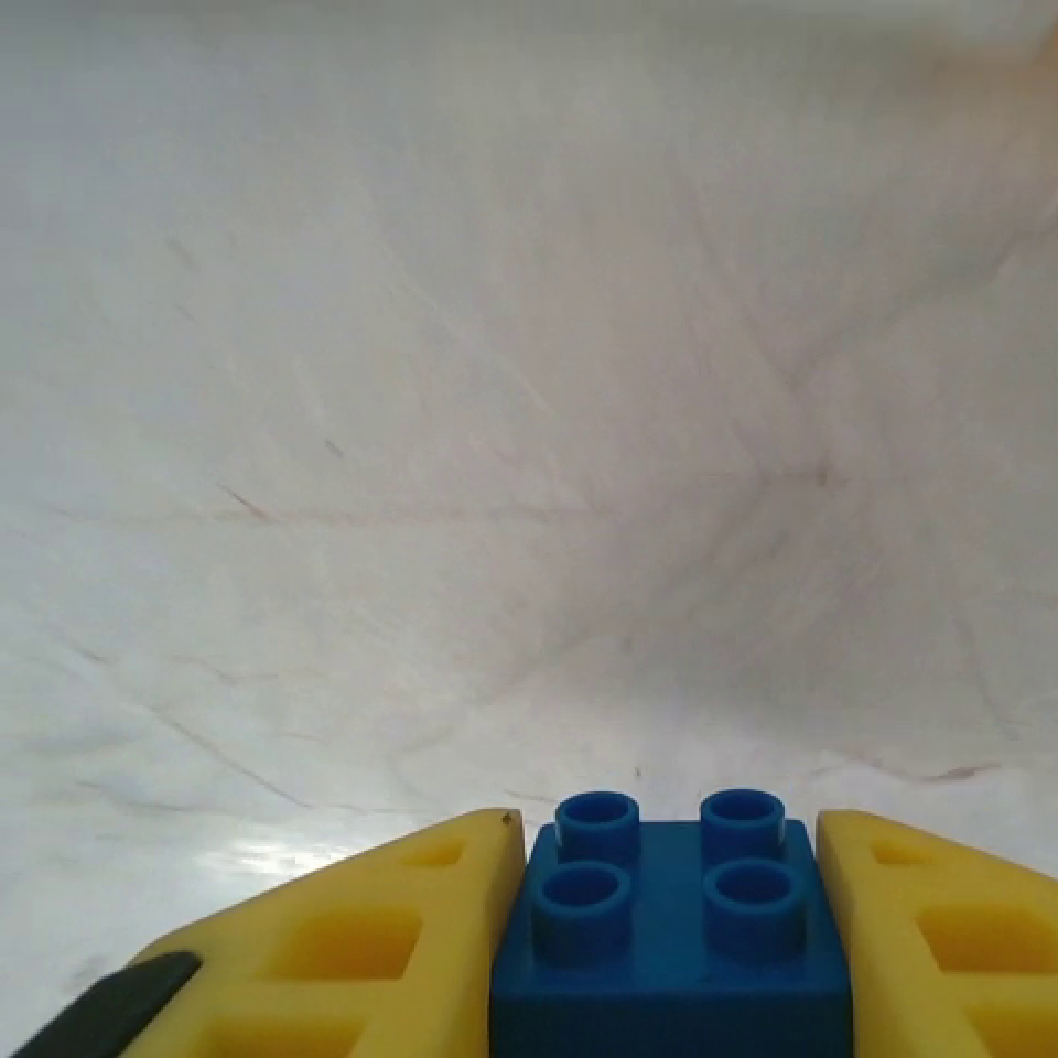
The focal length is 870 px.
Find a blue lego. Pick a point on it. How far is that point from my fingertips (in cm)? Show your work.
Where the fingertips would meet: at (669, 858), depth ≈ 9.3 cm
Blue lego: at (657, 937), depth ≈ 7.9 cm
Ahead = object depth - fingertip depth = 7.9 - 9.3 = -1.4 cm
Right of the fingertips ≈ -0.1 cm
Down from the fingertips ≈ 0.2 cm
Straight-line distance = √(ahead² + right² + down²) = √((-1.4)² + (-0.1)² + 0.2²) = 1.4 cm
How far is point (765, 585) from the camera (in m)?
0.14
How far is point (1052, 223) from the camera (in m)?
0.14
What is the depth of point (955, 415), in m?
0.14
